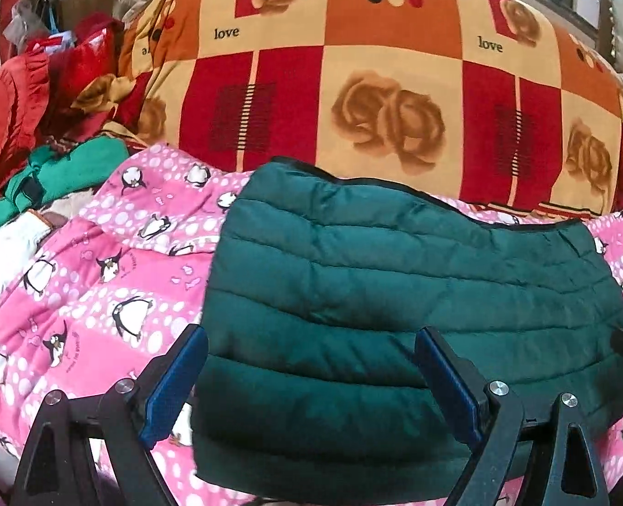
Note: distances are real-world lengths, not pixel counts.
dist the point at (471,69) to the point at (423,134) ... 178 mm
the point at (350,198) / the dark green quilted jacket @ (406,278) distance ... 84 mm
the pink penguin-print blanket @ (99,250) depth value ... 310 mm
